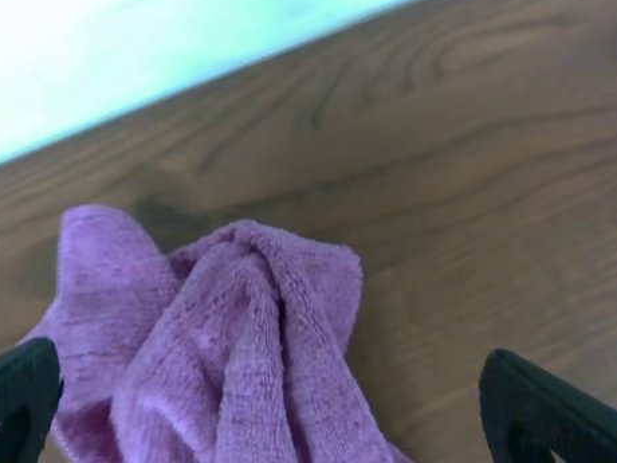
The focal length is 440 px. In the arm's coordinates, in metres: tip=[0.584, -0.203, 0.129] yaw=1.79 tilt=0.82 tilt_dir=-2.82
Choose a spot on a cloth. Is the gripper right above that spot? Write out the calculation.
Cloth: pixel (199, 333)
Spot straight below the gripper: (287, 387)
Error right in the image: about -0.036 m
Error up in the image: about 0.019 m
Image right, in the arm's axes = (cos(yaw), sin(yaw)) = (cos(1.79), sin(1.79)) = (-0.217, 0.976)
Image up, in the arm's axes = (-sin(yaw), cos(yaw)) = (-0.976, -0.217)
Move = error right * image right + error up * image up = -0.036 * (-0.217, 0.976) + 0.019 * (-0.976, -0.217) = (-0.011, -0.039) m
Goal = tip + move = (0.584, -0.203) + (-0.011, -0.039) = (0.573, -0.242) m
Distance to move = sqrt((-0.011)^2 + (-0.039)^2) = 0.041 m
Lined up (within 0.02 m)? 0.041 >= 0.02, so no
